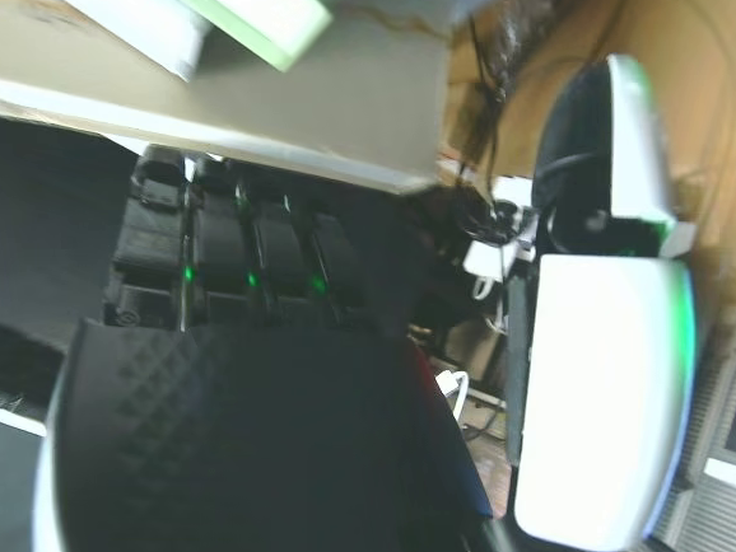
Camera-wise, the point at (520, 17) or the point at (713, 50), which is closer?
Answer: The point at (713, 50).
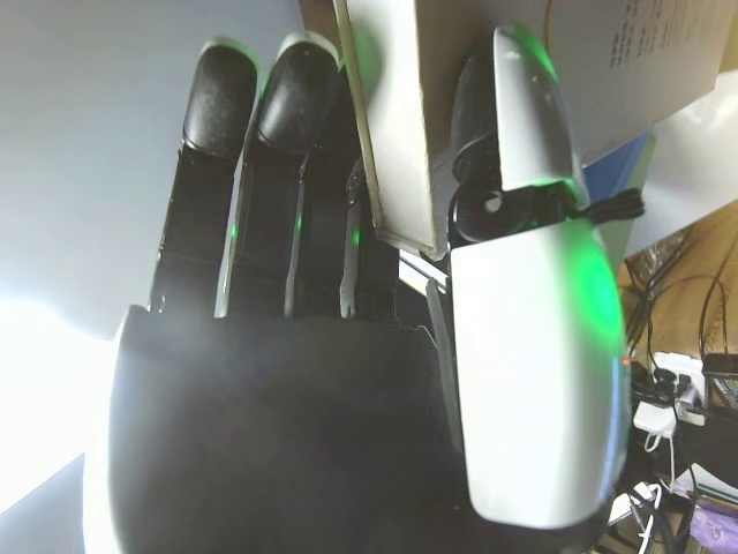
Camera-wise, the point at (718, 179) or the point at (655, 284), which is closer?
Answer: The point at (718, 179).
